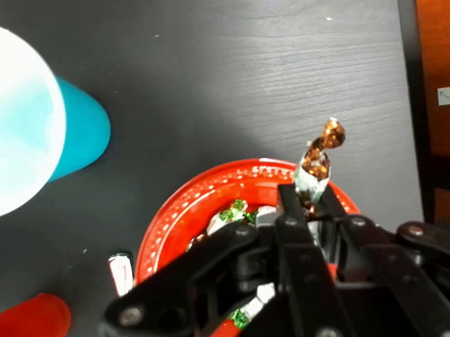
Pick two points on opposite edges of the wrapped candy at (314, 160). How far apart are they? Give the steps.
Physical size ≈ 1.3 cm
Edges: (303, 155), (330, 167)
Size in the image = sqrt((330 - 303)^2 + (167 - 155)^2) = 30 px
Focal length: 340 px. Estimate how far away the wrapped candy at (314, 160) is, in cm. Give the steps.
Distance from the camera = focal length * physical size / size in the image = 340 * 1.3 / 30 = 14.7 cm
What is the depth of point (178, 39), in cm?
28.3
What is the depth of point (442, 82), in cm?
104.4
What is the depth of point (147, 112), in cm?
28.6
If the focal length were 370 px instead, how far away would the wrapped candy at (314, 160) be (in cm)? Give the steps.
Distance from the camera = focal length * physical size / size in the image = 370 * 1.3 / 30 = 16.0 cm
